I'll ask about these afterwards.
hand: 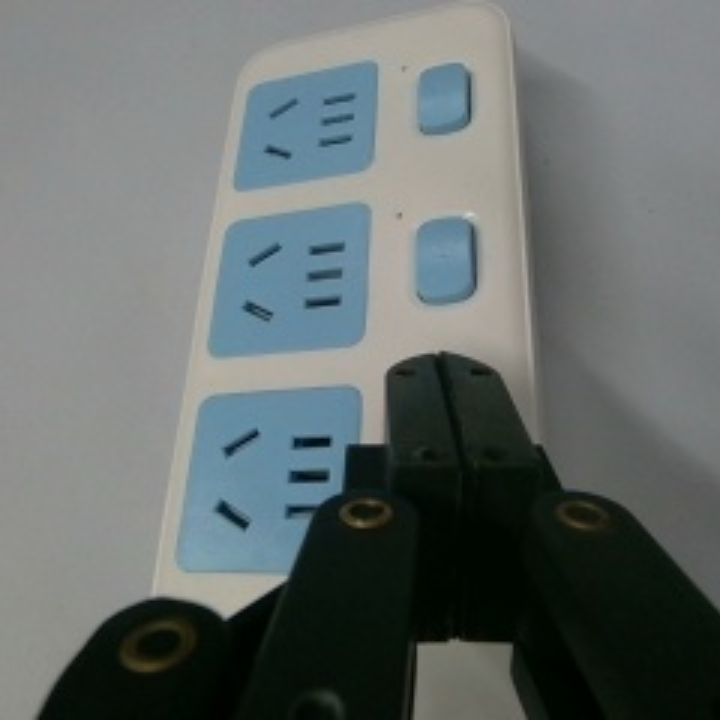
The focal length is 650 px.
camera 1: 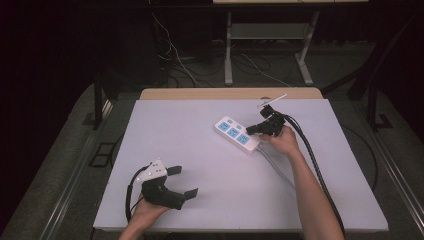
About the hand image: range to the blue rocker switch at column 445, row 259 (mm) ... 126
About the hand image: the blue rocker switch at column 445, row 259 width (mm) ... 12
